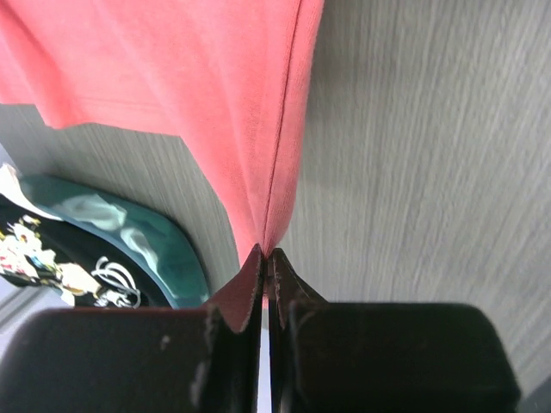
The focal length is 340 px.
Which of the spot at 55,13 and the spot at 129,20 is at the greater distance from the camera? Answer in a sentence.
The spot at 55,13, it's more distant.

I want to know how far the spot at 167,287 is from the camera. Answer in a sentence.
It's about 14.7 in away.

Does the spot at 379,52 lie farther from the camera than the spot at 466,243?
no

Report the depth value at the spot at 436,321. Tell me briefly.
1.3 in from the camera.

